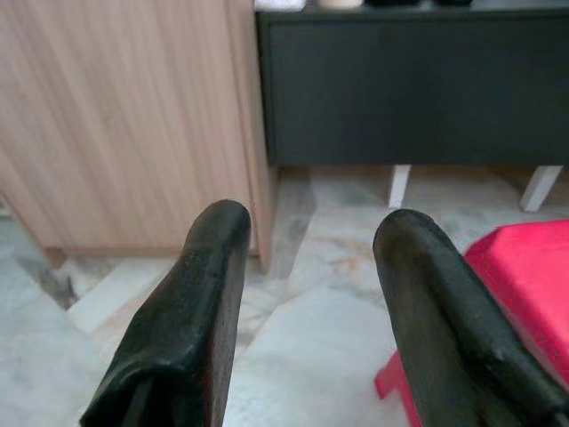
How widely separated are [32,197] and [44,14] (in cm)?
41.0

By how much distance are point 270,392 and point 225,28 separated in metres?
0.655

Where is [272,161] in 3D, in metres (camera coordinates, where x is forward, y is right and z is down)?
(0.900, -0.038, -0.130)

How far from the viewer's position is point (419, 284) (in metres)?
0.077

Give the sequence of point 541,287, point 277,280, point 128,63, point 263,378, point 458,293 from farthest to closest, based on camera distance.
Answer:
point 277,280, point 263,378, point 128,63, point 541,287, point 458,293

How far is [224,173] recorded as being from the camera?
2.359 feet

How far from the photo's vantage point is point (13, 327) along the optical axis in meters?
0.828

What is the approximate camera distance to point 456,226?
103.9 cm

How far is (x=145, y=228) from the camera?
0.833 m

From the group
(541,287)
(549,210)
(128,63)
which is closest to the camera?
(541,287)

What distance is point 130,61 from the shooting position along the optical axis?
579 mm

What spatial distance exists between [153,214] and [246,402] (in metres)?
0.439

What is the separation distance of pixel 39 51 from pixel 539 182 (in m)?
1.201

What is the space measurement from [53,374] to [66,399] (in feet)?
0.233

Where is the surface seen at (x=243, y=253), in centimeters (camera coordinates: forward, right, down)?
(10.1, -1.3, 1.1)

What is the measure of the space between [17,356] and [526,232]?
97.6 cm

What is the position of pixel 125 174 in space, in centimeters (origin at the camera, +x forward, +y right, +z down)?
(73.2, -33.1, -7.9)

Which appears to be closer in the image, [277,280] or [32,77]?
[32,77]

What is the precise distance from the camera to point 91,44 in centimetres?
56.3

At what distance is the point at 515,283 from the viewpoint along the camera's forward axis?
1.094 feet

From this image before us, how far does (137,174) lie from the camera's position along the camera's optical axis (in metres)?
0.730

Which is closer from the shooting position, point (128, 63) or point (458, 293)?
point (458, 293)
